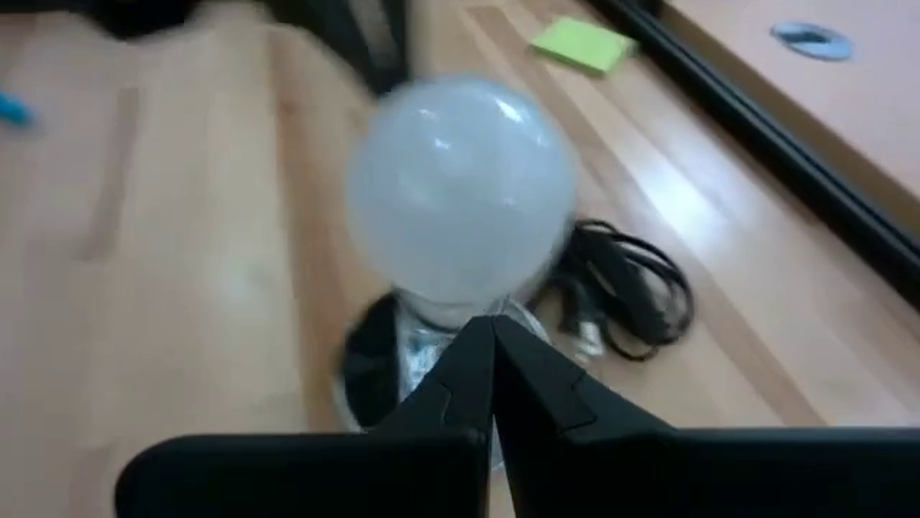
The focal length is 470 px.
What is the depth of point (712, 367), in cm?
23.6
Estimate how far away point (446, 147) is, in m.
0.124
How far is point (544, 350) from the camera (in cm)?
8.7
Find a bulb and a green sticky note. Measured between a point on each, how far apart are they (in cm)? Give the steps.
Bulb: at (462, 186), depth ≈ 12.3 cm
Green sticky note: at (577, 42), depth ≈ 42.6 cm
Gap in the image plane ≈ 20.7 cm
Depth gap = 42.6 - 12.3 = 30.3 cm
Distance = √(gap in the image plane² + depth gap²) = √(20.7² + 30.3²) = 36.7 cm
